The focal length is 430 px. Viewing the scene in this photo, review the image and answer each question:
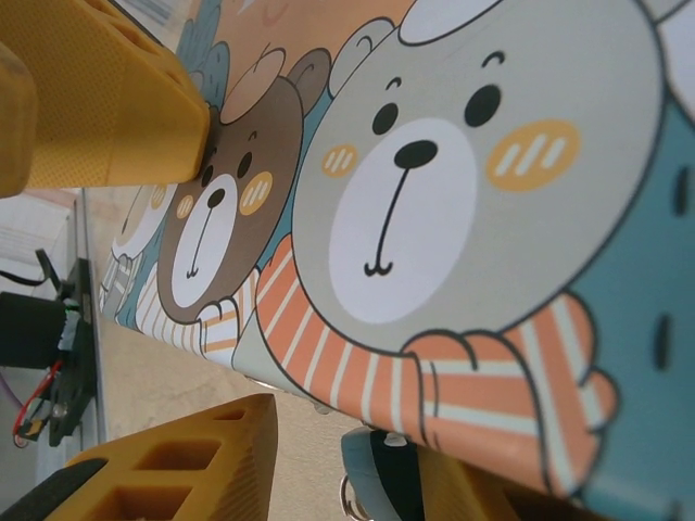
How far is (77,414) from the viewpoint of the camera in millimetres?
332

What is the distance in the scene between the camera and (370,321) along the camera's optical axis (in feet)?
0.141

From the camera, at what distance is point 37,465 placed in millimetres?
372

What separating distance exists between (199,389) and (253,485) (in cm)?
14.4

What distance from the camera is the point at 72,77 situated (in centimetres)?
8.1

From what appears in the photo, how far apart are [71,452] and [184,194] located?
341mm

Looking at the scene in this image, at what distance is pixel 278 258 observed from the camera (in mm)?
57

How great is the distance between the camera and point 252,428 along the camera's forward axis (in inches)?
2.95

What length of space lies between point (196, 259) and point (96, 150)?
0.110ft

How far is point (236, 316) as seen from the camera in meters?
0.062

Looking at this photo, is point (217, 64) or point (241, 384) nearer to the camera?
point (217, 64)

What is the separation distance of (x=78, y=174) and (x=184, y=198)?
0.071ft

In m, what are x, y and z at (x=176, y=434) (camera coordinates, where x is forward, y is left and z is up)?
(0.072, 0.030, -0.030)

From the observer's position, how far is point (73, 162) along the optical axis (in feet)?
0.287

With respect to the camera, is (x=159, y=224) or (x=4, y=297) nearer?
(x=159, y=224)

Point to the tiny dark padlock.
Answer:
(375, 474)

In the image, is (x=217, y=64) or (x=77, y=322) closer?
(x=217, y=64)

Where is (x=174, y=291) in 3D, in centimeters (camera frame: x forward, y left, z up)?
(8.1, 3.4, -0.6)
